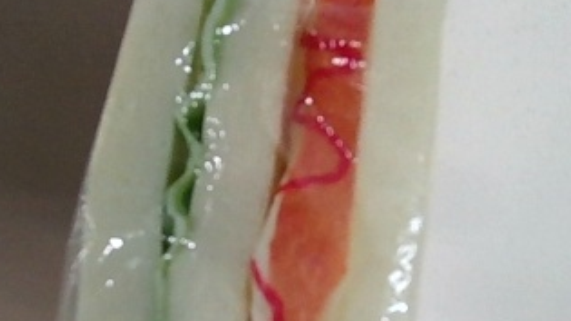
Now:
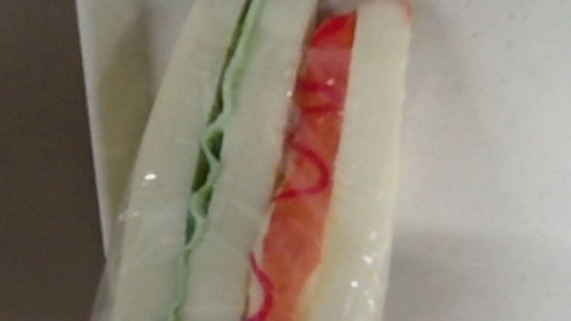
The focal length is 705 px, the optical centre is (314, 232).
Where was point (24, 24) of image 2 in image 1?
out of view
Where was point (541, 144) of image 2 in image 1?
[532, 80]
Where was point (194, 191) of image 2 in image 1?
moved
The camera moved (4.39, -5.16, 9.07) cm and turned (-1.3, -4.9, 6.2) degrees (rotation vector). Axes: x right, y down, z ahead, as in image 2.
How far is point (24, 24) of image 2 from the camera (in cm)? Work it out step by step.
In image 1: out of view, so can't triangulate
Depth: about 16.4 cm
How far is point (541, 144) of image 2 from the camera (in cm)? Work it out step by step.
In image 1: (532, 80)
Lens distortion: small
Corrected for the turn = (532, 80) rotated by (1.3, 4.9, -6.2) degrees = (582, 32)
Parallax in y = 32 - 144 = -112 px
Pixels from centre = 32 - 232 = -200 px
Depth = (focal length * move down - pixels from centre * move ahead) / parallax = (705 * (-5.16) - (-200) * 9.07) / (-112) = (-3637.8 - (-1814)) / (-112) = -1823.8 / (-112) = 16.3 cm
